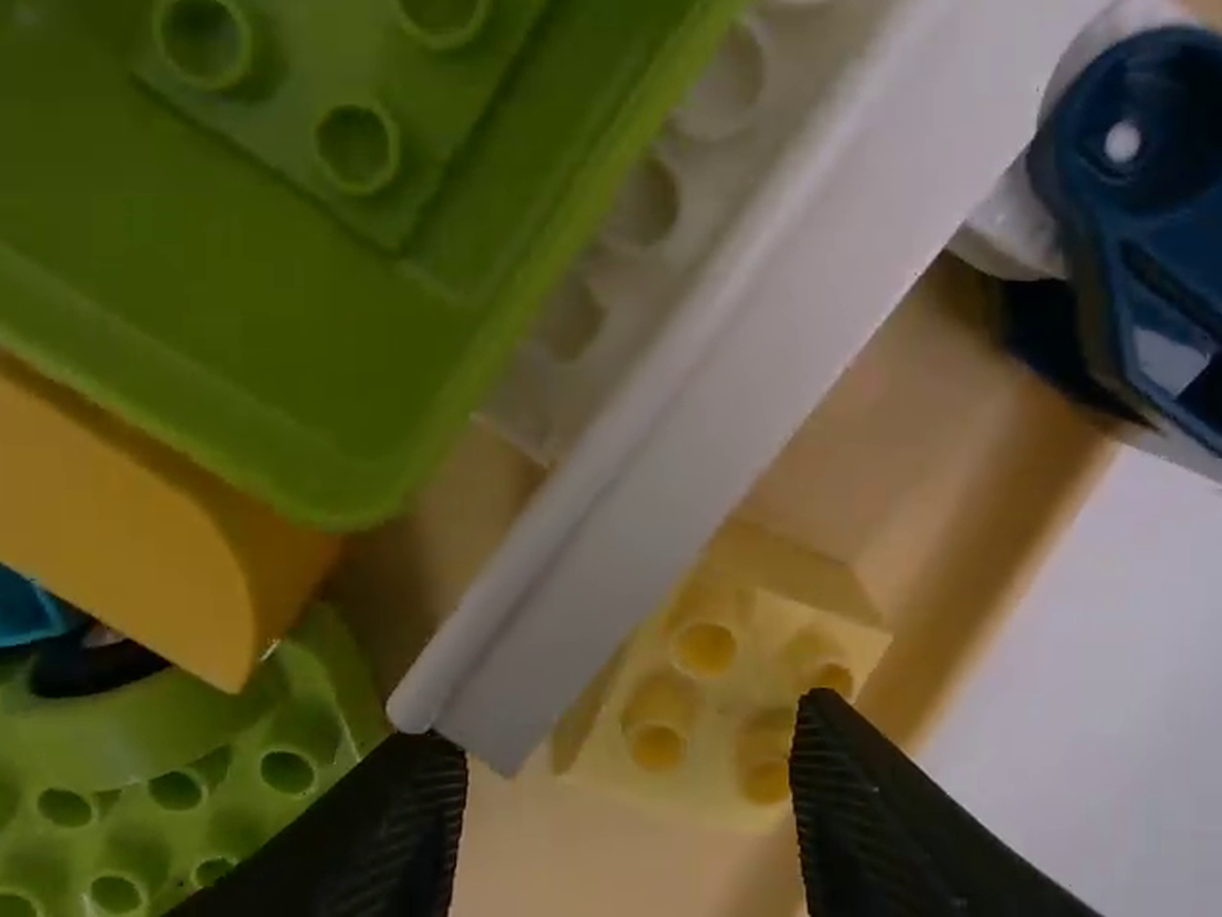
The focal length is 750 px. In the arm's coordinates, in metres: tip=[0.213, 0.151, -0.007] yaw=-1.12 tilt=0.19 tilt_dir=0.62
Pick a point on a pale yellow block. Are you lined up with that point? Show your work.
Pale yellow block: pixel (716, 690)
Where the gripper would land: (631, 736)
Error right in the picture ≈ 0.010 m
Error up in the picture ≈ 0.007 m
Picture right, in the arm's axes = (cos(yaw), sin(yaw)) = (cos(-1.12), sin(-1.12)) = (0.436, -0.900)
Picture up, in the arm's axes = (-sin(yaw), cos(yaw)) = (0.900, 0.436)
Move = error right × picture right + error up × picture up = 0.010 × (0.436, -0.900) + 0.007 × (0.900, 0.436) = (0.011, -0.006) m
New position = tip + move = (0.213, 0.151) + (0.011, -0.006) = (0.224, 0.145) m
Distance to move = √(0.011² + (-0.006)²) = 0.013 m
Lined up (within 0.02 m)? 0.013 < 0.02, so yes
